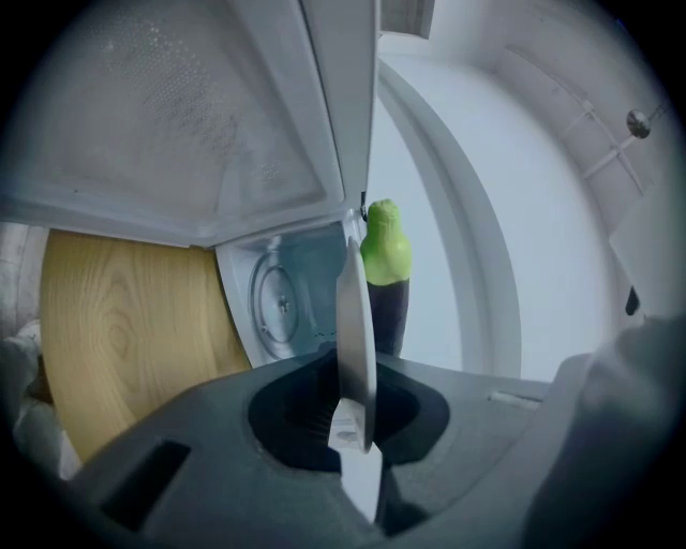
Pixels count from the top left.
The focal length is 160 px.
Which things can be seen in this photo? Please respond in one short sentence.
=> The photo shows an open microwave oven, a wooden surface, a green and dark purple object, white walls and parts of a gripper.
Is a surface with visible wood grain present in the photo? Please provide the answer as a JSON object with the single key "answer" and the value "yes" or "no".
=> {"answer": "yes"}
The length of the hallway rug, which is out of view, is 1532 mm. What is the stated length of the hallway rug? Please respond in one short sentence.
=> The stated length of the hallway rug is 1532 mm.
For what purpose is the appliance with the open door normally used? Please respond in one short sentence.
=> It is normally used for heating food.
Measure how far the point at (251,339) and the eggplant at (384,263) are from each other.
=> 25.8 centimeters
